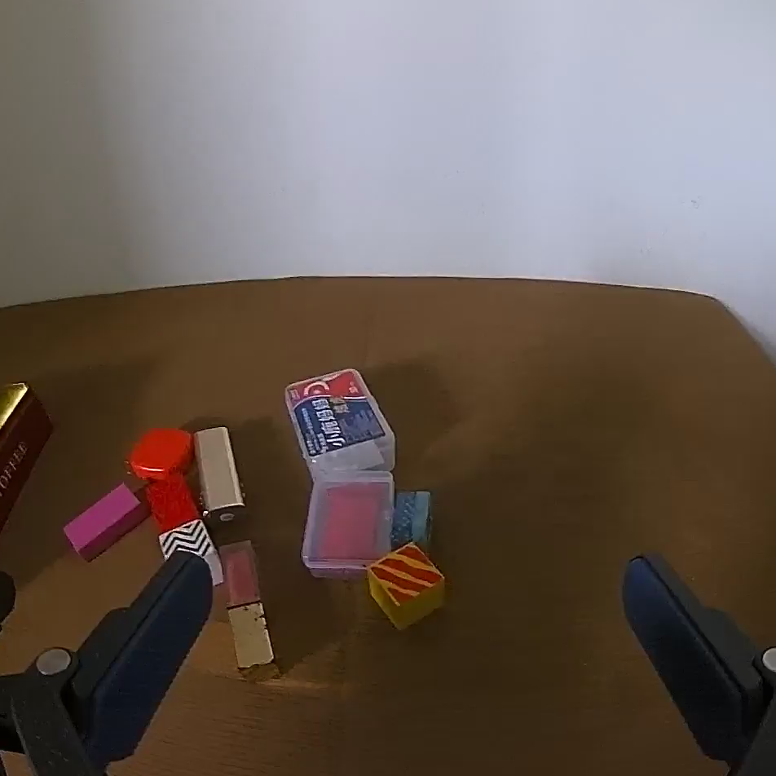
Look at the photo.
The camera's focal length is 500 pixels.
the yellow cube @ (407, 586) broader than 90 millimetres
Nope
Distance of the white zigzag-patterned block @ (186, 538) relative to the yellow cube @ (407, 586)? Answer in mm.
About 132 millimetres
